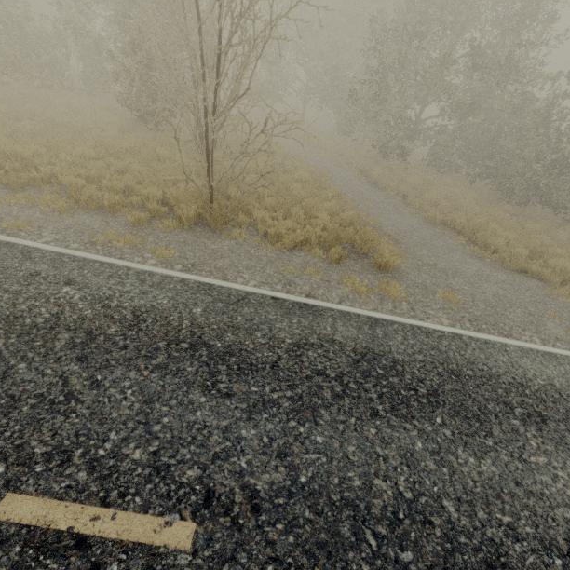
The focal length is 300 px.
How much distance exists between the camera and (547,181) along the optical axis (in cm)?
1385

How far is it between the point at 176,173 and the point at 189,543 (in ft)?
30.2

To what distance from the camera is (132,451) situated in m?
2.79

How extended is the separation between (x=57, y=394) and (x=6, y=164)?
7667 millimetres

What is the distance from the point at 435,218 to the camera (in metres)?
12.2

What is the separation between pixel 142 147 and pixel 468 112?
1741cm

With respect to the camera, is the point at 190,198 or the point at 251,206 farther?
the point at 251,206

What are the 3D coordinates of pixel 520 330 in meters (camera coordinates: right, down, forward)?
(5.05, 0.97, 6.32)

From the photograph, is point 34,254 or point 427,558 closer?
point 427,558

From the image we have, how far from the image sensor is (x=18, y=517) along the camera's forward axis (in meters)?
2.27

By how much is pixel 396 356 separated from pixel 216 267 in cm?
374

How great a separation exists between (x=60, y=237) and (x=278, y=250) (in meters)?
4.45

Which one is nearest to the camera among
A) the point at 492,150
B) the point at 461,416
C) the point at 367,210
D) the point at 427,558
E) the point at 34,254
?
the point at 427,558

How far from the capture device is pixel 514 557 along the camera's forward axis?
2645 millimetres

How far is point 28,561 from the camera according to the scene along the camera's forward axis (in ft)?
6.88

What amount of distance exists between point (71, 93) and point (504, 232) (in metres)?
22.8

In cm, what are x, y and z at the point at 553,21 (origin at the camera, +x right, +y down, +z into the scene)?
(1316, -1288, 1455)

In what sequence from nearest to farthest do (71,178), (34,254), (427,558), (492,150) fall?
1. (427,558)
2. (34,254)
3. (71,178)
4. (492,150)

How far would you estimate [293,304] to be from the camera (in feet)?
17.4

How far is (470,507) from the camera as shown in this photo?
9.62 feet

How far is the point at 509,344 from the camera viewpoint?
5564mm

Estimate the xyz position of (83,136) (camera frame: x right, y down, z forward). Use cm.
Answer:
(-767, -565, 1150)

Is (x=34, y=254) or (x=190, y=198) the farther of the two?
(x=190, y=198)
